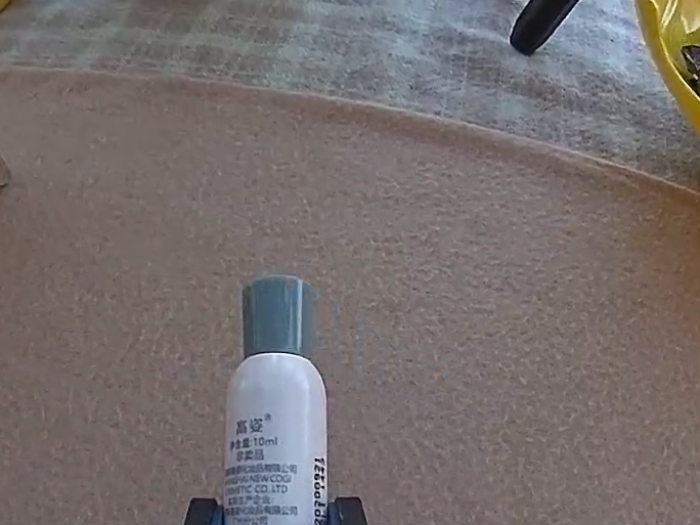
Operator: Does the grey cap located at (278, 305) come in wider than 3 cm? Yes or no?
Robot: no
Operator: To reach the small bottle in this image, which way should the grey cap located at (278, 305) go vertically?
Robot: down
